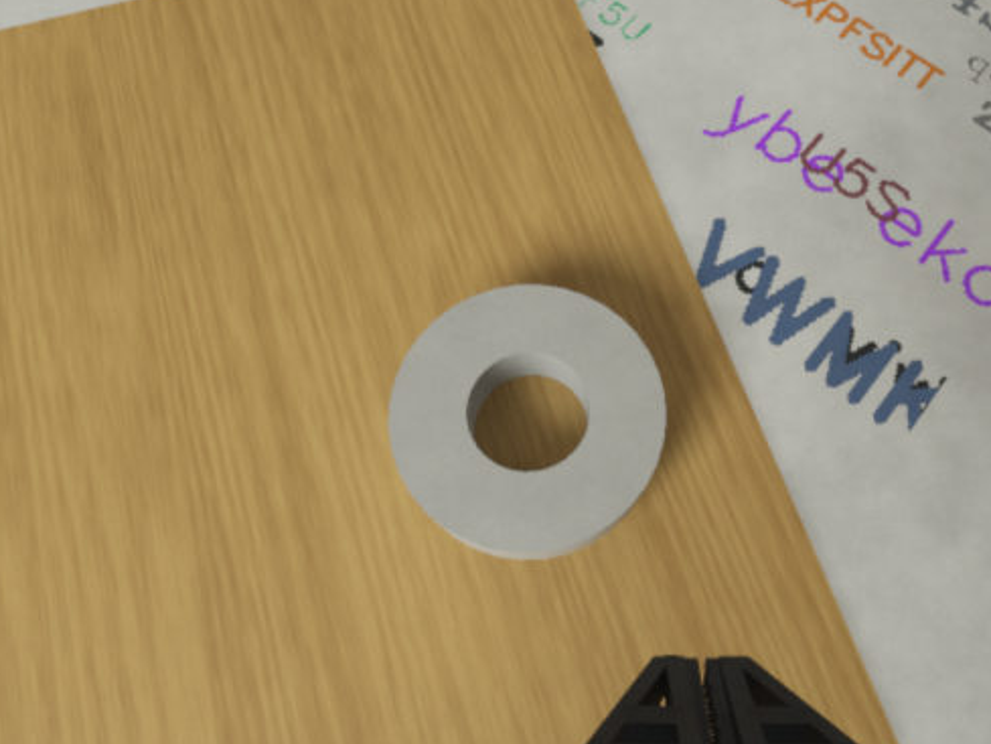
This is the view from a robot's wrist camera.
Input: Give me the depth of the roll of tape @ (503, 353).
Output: 213 mm.
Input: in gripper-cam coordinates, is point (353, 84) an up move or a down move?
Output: Up.
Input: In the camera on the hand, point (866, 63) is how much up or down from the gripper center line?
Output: 72 mm up.
